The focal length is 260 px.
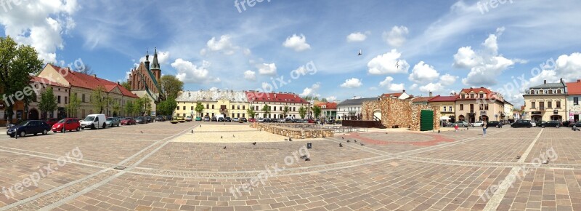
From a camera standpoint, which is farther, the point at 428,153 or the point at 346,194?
the point at 428,153

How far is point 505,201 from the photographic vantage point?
554 centimetres

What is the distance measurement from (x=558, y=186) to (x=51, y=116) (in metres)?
60.6

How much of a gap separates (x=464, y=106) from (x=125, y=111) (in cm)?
8626

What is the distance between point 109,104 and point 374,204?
66.1 m

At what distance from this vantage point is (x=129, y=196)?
19.6 feet

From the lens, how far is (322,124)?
50.9m

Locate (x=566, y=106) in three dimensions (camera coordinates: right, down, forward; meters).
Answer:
(57.10, 0.23, 53.97)

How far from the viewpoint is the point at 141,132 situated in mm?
25312

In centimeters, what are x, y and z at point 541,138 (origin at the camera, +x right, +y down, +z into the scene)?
(1916, 252, 1989)

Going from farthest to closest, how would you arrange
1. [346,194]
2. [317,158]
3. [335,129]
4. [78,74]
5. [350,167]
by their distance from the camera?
[78,74] → [335,129] → [317,158] → [350,167] → [346,194]

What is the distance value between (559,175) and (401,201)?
18.1ft

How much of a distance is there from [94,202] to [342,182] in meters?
5.89

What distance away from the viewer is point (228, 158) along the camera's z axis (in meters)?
10.8

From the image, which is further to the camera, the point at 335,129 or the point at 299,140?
the point at 335,129

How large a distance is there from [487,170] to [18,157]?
57.6 feet

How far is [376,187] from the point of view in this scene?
267 inches

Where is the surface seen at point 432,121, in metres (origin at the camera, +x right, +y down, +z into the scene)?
(19.35, 2.23, 35.50)

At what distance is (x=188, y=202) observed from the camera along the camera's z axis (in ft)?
18.5

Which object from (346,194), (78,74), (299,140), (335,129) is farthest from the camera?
(78,74)

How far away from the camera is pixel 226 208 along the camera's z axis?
5332mm

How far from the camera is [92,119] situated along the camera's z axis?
98.7 ft

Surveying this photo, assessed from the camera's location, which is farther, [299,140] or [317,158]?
[299,140]
